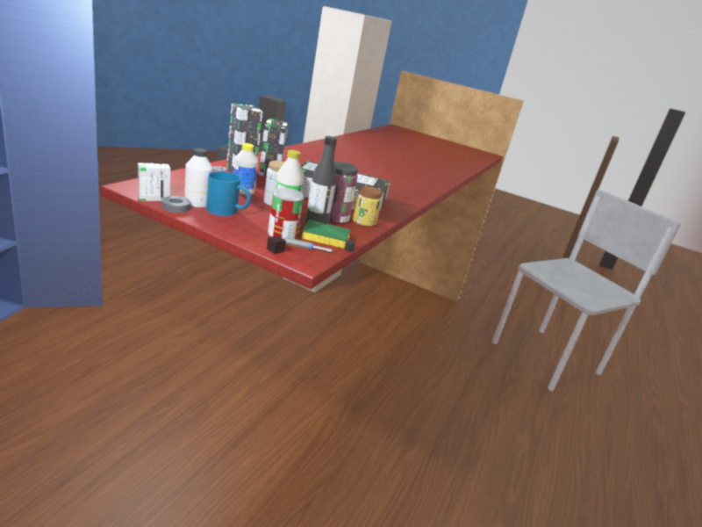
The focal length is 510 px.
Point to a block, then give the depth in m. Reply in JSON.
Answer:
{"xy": [275, 244], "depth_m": 1.128}

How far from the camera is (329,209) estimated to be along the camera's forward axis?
1312 millimetres

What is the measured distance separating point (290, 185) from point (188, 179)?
0.864 feet

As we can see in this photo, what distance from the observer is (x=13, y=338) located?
202.8 cm

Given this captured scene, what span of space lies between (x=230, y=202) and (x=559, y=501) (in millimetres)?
1545

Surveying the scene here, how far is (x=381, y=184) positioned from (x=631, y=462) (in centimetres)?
156.1

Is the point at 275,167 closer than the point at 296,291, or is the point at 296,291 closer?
the point at 275,167

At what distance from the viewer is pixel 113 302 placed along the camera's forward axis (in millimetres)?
2368

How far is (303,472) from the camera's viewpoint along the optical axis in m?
1.710

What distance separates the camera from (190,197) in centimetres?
128.4

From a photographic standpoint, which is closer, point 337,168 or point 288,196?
point 288,196

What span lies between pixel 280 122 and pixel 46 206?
1117 millimetres

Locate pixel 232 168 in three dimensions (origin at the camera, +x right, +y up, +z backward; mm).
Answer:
(-364, 293, -1560)

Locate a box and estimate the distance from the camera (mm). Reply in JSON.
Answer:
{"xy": [273, 143], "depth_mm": 1569}

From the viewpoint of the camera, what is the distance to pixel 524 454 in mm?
1983

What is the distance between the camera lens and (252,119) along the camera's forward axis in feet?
4.925

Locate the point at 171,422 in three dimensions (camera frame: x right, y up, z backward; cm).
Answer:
(-63.7, -56.5, -179.6)

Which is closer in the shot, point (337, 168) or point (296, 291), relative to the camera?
point (337, 168)

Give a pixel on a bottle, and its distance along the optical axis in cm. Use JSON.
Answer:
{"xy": [197, 178], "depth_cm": 126.2}

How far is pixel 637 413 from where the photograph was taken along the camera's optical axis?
2361 millimetres
